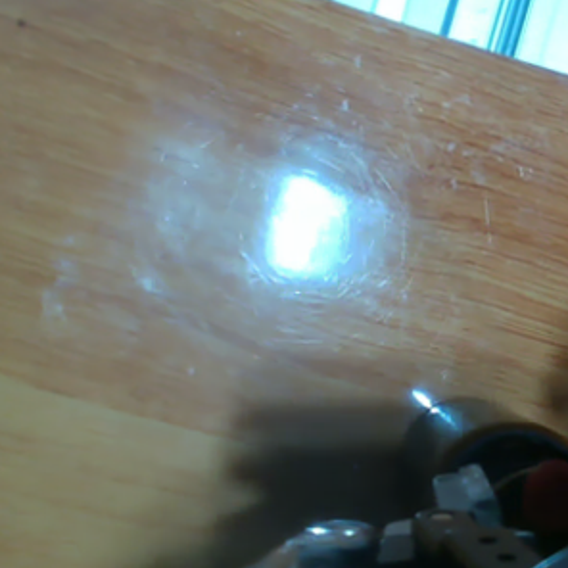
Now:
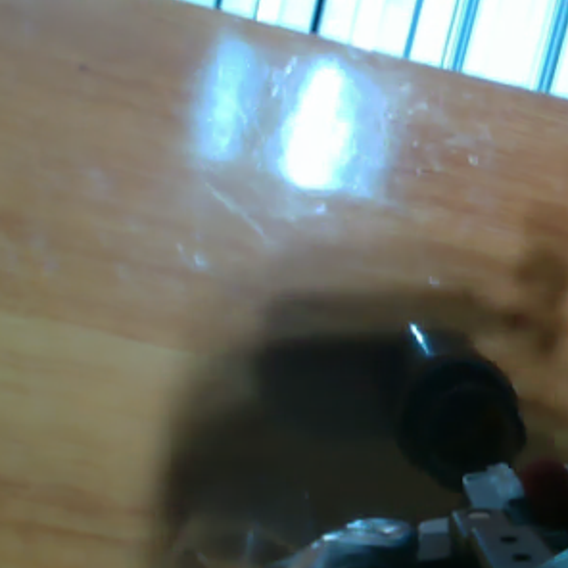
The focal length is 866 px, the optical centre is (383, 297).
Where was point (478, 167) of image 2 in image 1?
[531, 183]
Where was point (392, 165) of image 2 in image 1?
[421, 174]
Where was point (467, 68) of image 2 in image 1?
[521, 57]
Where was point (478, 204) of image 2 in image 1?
[531, 230]
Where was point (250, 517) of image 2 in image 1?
out of view
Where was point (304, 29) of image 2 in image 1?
out of view
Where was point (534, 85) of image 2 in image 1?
out of view
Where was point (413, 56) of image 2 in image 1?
[453, 38]
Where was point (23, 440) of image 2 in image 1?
out of view
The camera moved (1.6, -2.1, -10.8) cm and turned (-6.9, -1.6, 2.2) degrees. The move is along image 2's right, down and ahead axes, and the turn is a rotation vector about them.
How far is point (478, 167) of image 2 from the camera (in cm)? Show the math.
In image 1: (531, 183)
Lens distortion: small
Corrected for the turn = (531, 183) rotated by (6.9, 1.6, -2.2) degrees = (553, 67)
Shift in y = 67 - 167 = -100 px
Pixels from centre = 67 - 297 = -230 px
Depth = (focal length · move down - pixels from centre · move ahead) / shift = (866 · (-2.1) - (-230) · (-10.8)) / (-100) = (-1818.6 - 2484) / (-100) = -4302.6 / (-100) = 43.0 cm
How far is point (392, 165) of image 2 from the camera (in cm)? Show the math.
In image 1: (421, 174)
Lens distortion: small
Corrected for the turn = (421, 174) rotated by (6.9, 1.6, -2.2) degrees = (440, 63)
Shift in y = 63 - 165 = -102 px
Pixels from centre = 63 - 297 = -234 px
Depth = (focal length · move down - pixels from centre · move ahead) / shift = (866 · (-2.1) - (-234) · (-10.8)) / (-102) = (-1818.6 - 2527.2) / (-102) = -4345.8 / (-102) = 42.6 cm
